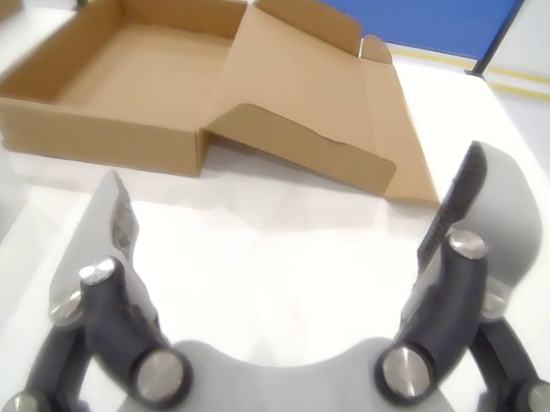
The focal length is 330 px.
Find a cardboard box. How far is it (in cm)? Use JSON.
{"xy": [146, 73], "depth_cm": 45.6}
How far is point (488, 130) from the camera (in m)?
0.48
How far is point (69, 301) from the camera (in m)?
0.08
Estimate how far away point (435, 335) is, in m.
0.06
